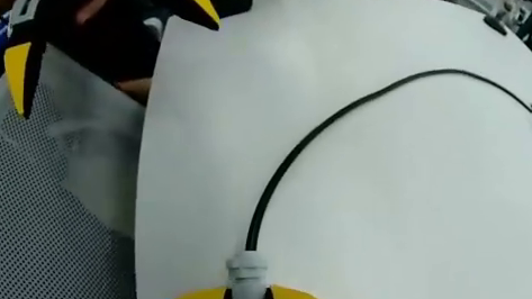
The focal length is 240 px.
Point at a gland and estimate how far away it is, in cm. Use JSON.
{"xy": [246, 275], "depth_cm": 11.4}
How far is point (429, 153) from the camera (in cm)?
17.5
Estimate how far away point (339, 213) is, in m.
0.170
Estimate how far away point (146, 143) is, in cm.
24.4
